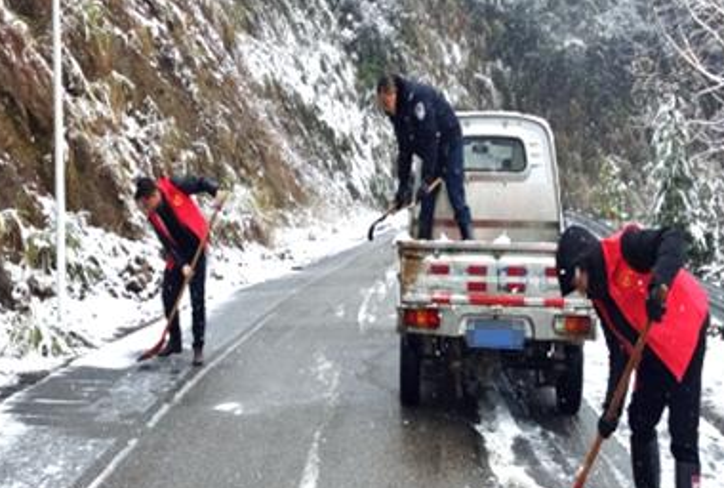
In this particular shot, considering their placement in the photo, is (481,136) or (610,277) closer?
(610,277)

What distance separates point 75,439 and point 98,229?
8.20 m

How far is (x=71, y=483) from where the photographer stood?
5.45 metres

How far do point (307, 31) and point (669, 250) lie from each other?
37517 mm

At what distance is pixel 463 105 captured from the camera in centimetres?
5072

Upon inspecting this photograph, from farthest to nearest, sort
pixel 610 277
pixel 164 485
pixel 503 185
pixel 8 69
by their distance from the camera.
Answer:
pixel 8 69
pixel 503 185
pixel 164 485
pixel 610 277

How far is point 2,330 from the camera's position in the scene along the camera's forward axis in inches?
375

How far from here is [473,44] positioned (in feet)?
178

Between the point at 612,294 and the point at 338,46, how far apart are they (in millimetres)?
39197

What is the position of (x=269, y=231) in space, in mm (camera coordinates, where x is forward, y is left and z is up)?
(22731, 2373, 317)

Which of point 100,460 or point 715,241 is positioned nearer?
point 100,460

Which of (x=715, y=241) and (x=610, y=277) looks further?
(x=715, y=241)

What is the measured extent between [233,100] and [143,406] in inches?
789

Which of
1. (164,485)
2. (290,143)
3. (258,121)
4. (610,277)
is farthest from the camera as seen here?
(290,143)

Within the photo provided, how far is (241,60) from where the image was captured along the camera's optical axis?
31057mm

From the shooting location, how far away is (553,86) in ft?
188

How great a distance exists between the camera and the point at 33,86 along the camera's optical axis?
526 inches

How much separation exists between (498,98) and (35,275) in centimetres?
4602

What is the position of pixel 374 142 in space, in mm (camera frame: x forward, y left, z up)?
(42175, -600, 4866)

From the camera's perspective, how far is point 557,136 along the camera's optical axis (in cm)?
5626

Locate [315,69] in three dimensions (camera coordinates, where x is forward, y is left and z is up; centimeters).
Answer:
(3915, 206, 771)

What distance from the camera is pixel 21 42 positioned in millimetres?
13546

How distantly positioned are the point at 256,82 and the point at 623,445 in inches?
1099
